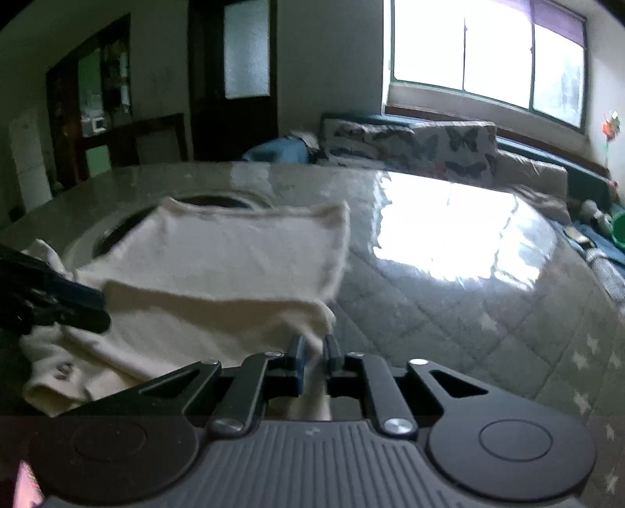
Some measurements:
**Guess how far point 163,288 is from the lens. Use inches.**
9 in, roughly.

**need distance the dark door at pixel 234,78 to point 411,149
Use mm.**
roughly 1830 mm

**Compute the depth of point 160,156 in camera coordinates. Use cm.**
241 cm, roughly.

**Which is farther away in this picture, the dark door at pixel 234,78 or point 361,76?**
The more distant is the dark door at pixel 234,78.

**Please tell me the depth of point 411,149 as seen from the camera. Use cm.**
160 cm, roughly.

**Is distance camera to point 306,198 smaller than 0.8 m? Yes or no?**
Yes

